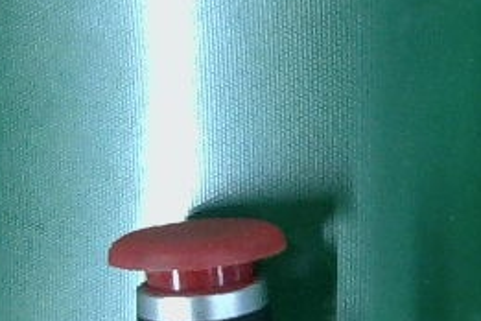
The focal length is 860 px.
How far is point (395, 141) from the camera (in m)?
0.197
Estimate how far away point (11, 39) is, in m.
0.220
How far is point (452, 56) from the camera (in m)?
0.191
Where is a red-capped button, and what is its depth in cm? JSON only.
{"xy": [192, 257], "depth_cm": 17.7}
